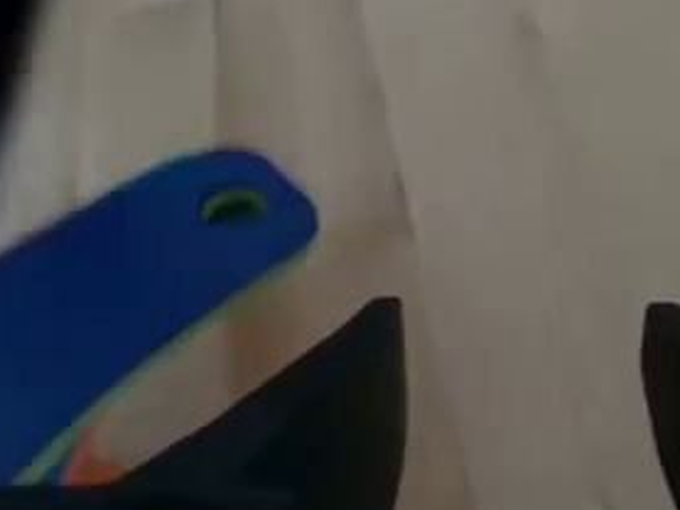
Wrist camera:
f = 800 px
### Depth of the point at (276,464) from the viewer? Reply in plain English.
Judging by eye, the point at (276,464) is 65 mm from the camera.

### Which is the closer of the two, the point at (352,295) or the point at (99,148)? Reply in plain English.
The nearer to the camera, of the point at (352,295) and the point at (99,148), is the point at (352,295).

### Find the depth of the point at (421,503). Reply in plain English.
The camera depth at the point at (421,503) is 162 mm.

### How long would a straight line from the point at (421,503) to the point at (276,464) be? Reply in plain English.
The distance of the point at (421,503) from the point at (276,464) is about 105 mm.

### Which one is closer to the lens, the point at (413,25) or the point at (646,442), in this image? Reply in plain English.
Of the two, the point at (413,25) and the point at (646,442), the one nearest the camera is the point at (646,442).

### The point at (619,123) is how far from the point at (413,25)? Reply in plain English.
The Euclidean distance from the point at (413,25) to the point at (619,123) measures 68 mm.

